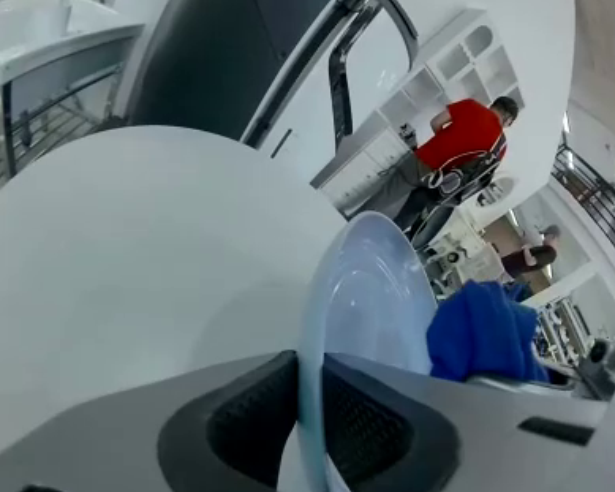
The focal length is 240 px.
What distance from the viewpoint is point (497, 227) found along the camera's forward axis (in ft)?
17.614

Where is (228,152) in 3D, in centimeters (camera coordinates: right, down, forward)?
(-10.3, -12.2, 29.0)

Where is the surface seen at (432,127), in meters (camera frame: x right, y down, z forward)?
(0.847, -0.793, 1.403)

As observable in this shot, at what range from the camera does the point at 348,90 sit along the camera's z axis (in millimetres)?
610

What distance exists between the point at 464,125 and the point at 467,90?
664mm

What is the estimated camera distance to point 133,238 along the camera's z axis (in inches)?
6.55

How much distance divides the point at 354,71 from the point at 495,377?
2.368 ft

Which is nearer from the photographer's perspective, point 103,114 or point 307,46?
point 307,46

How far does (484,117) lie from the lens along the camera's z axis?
47.03 inches

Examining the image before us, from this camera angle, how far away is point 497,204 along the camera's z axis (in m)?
2.732

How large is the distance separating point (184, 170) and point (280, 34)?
0.500 m

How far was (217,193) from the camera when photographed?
0.818ft

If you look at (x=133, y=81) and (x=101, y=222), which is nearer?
(x=101, y=222)

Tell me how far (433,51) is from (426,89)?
296 millimetres

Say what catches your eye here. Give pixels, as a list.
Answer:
- plate (364, 301)

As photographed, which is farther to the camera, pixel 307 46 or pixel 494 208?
pixel 494 208

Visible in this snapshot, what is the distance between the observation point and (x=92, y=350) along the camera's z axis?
118mm

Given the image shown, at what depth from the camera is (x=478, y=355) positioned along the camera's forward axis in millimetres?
146
